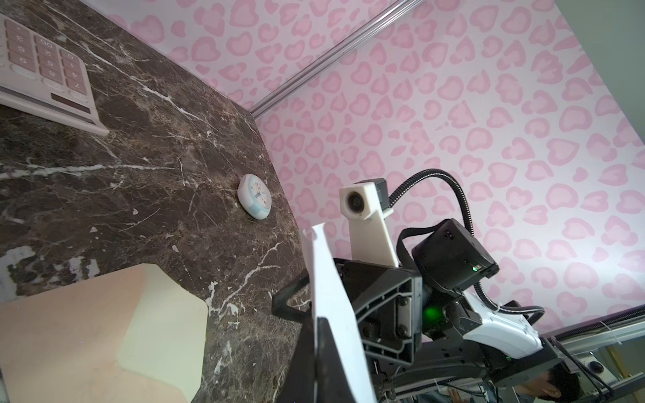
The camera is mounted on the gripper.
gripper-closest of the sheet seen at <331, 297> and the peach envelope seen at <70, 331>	the sheet
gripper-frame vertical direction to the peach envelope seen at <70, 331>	down
